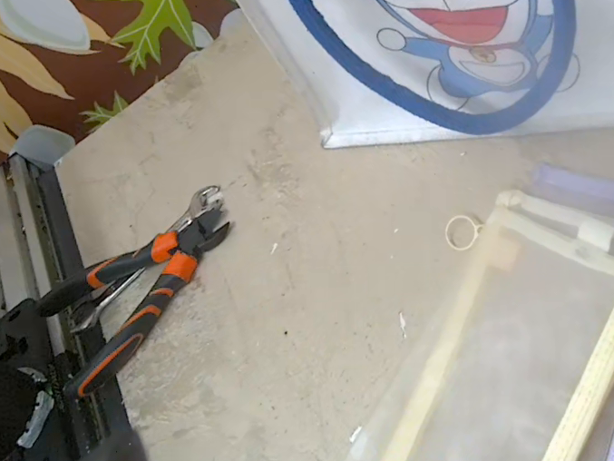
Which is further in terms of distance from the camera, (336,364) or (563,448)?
(336,364)

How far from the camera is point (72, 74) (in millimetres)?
721

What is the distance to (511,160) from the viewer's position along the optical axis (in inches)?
17.44

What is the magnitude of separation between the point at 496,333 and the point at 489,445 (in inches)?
2.41

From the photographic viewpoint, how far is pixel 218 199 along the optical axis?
57.4cm

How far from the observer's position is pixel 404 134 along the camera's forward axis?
1.622ft

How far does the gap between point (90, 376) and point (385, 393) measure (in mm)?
228

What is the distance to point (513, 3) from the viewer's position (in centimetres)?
34.2

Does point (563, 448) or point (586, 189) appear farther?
point (586, 189)

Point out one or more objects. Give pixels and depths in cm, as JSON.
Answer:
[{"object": "pliers", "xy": [174, 272], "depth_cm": 53.4}]

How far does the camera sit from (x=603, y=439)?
33.2cm

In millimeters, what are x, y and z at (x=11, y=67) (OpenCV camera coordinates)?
(-290, -161, 690)

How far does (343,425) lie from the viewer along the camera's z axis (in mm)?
419

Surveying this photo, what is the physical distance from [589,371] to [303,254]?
231 millimetres

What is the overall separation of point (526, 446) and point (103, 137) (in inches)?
20.57

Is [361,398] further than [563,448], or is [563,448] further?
[361,398]

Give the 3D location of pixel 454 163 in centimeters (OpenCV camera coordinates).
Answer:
(11.7, -4.8, 46.6)

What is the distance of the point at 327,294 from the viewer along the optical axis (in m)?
0.471
